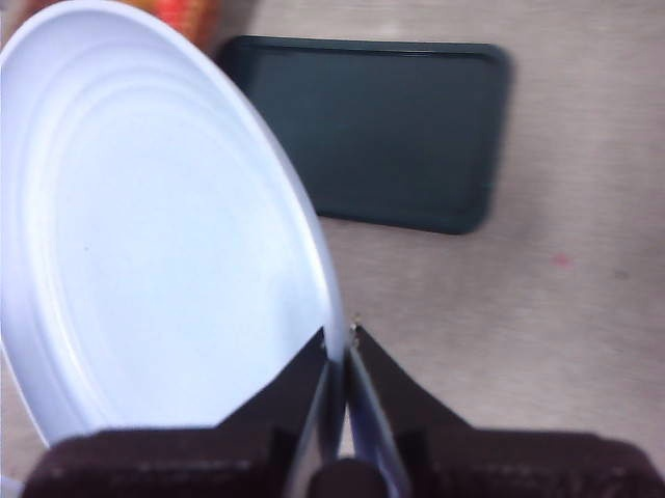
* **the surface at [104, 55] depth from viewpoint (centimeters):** 15.9
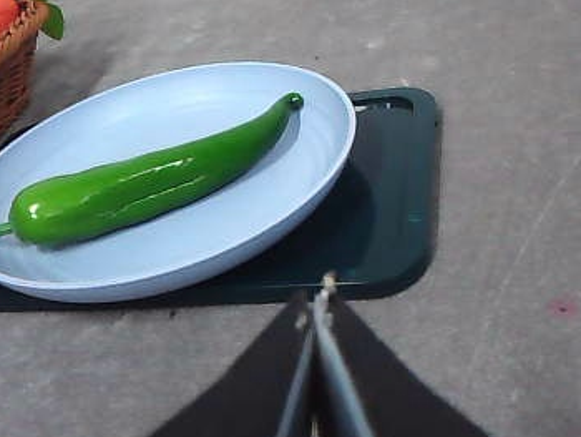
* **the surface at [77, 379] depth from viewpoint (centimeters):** 30.6
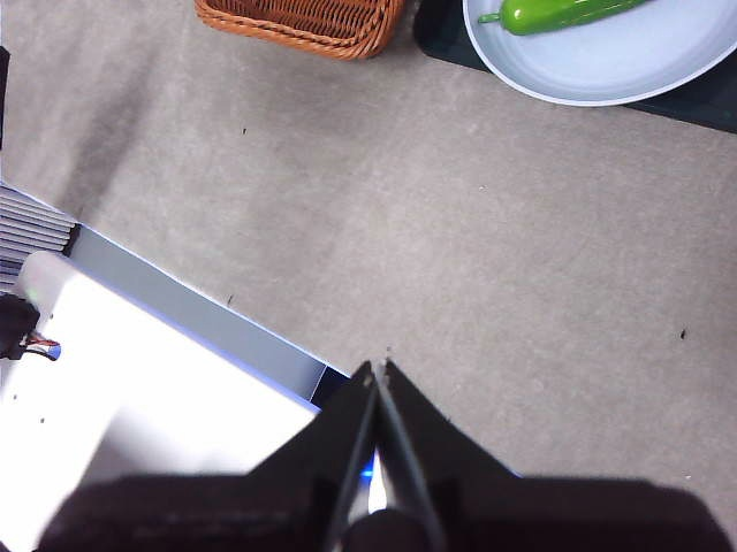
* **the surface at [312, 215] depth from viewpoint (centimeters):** 44.4
